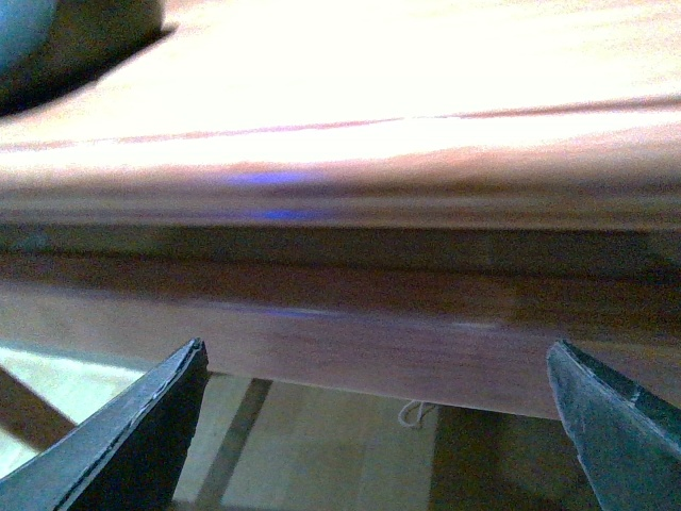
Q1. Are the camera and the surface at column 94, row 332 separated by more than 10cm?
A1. yes

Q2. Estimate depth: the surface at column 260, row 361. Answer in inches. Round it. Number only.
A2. 6

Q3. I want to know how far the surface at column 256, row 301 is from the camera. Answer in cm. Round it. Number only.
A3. 14

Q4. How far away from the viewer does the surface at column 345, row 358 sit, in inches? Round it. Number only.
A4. 5

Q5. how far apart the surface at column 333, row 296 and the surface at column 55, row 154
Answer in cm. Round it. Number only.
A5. 9

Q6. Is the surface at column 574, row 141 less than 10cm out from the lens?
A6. yes

